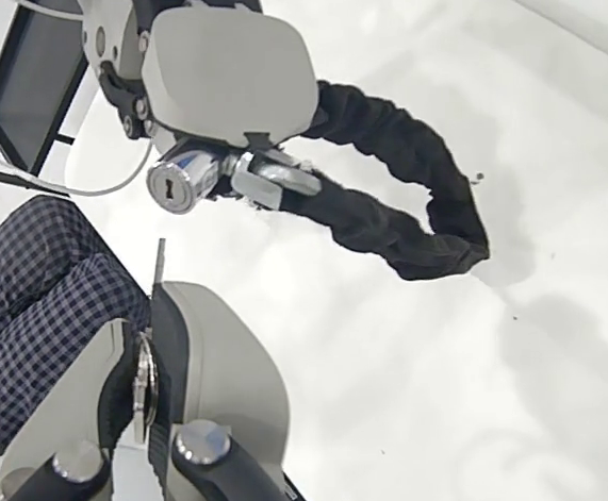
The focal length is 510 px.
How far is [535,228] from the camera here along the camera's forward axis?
411mm

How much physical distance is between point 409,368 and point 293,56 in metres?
0.314

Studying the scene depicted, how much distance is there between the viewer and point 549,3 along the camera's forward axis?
1.292ft

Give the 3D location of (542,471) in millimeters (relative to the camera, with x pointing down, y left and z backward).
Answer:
(154, -165, -385)

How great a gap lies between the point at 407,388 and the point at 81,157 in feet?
1.689

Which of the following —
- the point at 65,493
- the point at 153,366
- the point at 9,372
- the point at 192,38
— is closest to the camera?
the point at 65,493

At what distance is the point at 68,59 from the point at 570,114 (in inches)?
38.59

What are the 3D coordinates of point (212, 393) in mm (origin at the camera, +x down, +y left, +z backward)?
(27, 17, -96)

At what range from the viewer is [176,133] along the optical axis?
15.8 cm

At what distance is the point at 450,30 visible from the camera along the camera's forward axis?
45.6cm

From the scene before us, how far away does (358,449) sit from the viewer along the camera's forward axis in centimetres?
44.7

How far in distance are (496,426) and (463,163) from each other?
0.198m

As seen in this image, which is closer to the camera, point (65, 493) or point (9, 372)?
point (65, 493)

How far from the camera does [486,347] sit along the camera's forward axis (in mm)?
414

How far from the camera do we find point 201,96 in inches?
6.24

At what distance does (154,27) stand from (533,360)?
34.9 cm

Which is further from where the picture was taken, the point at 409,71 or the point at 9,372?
the point at 9,372

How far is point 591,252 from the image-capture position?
393mm

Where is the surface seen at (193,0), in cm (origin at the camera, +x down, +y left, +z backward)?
(-8.4, 3.7, -17.5)

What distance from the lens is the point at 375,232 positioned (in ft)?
0.650

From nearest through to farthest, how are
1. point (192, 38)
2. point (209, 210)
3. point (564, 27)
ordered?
point (192, 38)
point (564, 27)
point (209, 210)

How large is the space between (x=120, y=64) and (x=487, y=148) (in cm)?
30.8
